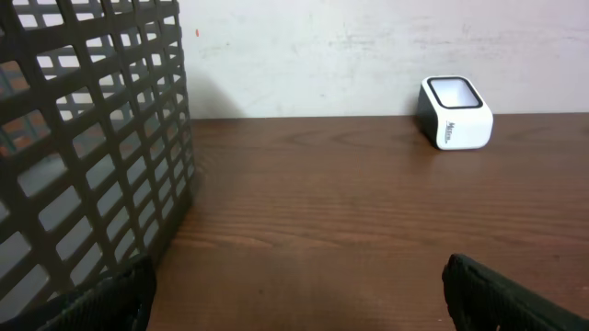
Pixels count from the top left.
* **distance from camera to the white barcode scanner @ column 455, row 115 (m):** 0.46
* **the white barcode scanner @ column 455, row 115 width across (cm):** 12
